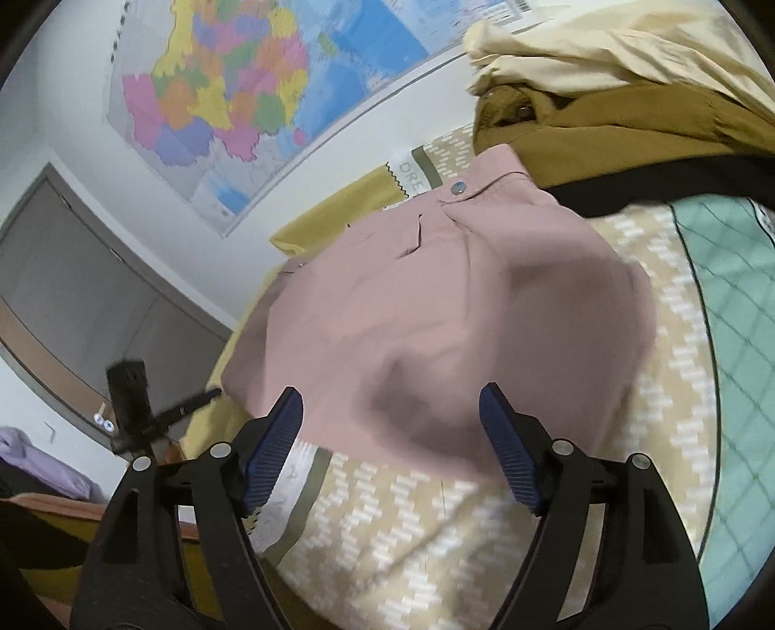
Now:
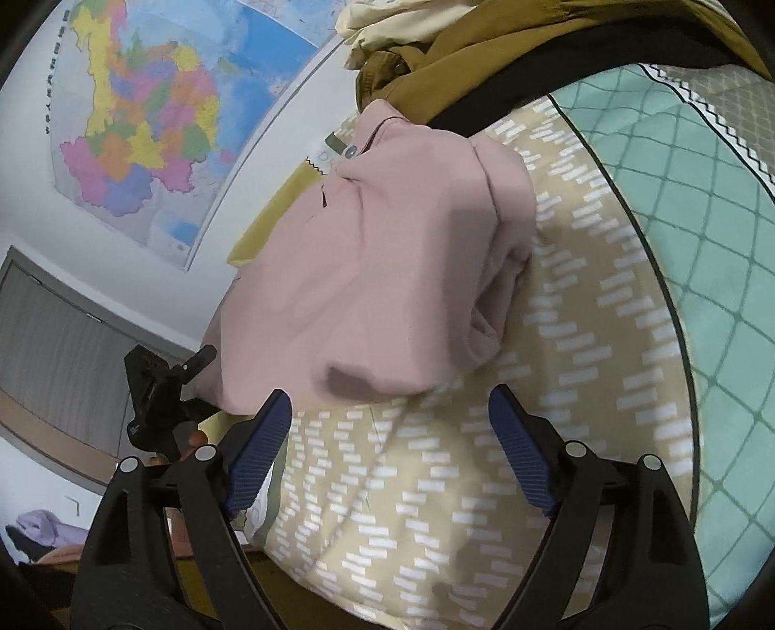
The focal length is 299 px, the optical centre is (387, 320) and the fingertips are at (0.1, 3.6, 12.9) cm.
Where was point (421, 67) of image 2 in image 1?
[555, 125]
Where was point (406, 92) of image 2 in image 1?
[534, 147]
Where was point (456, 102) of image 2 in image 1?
[586, 179]
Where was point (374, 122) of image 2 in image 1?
[497, 170]
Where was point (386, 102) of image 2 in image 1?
[512, 151]
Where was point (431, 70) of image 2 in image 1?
[568, 135]
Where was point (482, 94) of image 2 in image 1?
[613, 182]
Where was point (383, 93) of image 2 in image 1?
[505, 136]
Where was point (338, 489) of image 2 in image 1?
[386, 539]
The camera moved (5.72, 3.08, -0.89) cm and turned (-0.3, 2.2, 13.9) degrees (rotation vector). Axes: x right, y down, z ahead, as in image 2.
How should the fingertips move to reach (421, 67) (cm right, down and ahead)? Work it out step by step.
In image 1: (555, 125)
Lens distortion: too large to triangulate
Estimated depth ≈ 19.2 cm
Right of the camera ≈ 3.0 cm
Down from the camera ≈ -22.3 cm
From the fingertips = (right, down, depth) - fingertips = (3.0, -22.3, 19.2) - (0.1, 3.6, 12.9) = (2.9, -25.9, 6.3) cm
Between the fingers? no
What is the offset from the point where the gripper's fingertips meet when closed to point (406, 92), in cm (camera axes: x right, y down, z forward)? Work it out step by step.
In image 1: (534, 147)
Lens distortion: too large to triangulate
Estimated depth ≈ 19.5 cm
Right of the camera ≈ 1.5 cm
Down from the camera ≈ -18.9 cm
From the fingertips = (right, down, depth) - fingertips = (1.5, -18.9, 19.5) - (0.1, 3.6, 12.9) = (1.4, -22.5, 6.6) cm
Between the fingers? no
